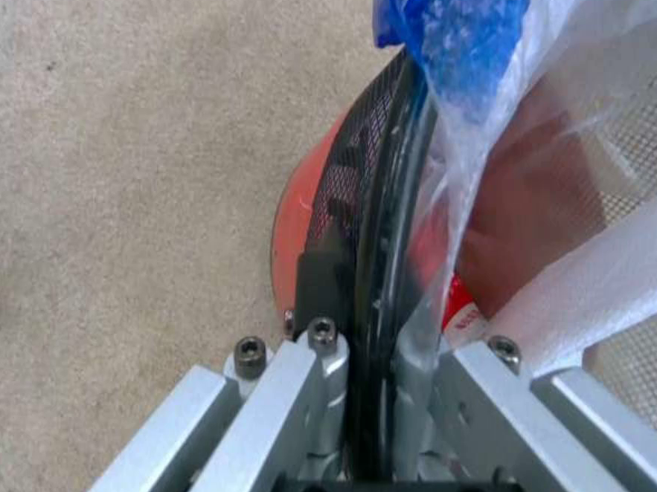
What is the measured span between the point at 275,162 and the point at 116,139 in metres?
0.163

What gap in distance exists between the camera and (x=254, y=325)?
14.72 inches

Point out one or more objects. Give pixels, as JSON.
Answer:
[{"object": "filmy liner", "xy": [481, 88]}, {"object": "smooth red wall", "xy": [295, 214]}]

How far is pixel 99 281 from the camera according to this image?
337mm

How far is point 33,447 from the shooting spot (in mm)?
304

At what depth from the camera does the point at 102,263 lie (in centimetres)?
33.9

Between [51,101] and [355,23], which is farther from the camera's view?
[355,23]

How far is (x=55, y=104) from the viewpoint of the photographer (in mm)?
349

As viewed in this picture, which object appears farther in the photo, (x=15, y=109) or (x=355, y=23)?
(x=355, y=23)

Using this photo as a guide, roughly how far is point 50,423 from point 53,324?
0.214 feet

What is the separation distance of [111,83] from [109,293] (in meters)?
0.165

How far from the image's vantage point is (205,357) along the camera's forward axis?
13.98 inches

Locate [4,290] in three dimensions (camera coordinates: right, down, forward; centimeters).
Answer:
(-29.1, 3.0, 31.4)

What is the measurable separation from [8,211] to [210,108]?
202 mm

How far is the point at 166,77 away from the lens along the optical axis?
15.13 inches

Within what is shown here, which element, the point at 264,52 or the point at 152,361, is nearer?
the point at 152,361

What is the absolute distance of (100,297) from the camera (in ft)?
1.099

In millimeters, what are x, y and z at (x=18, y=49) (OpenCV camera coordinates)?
(-307, -147, 347)
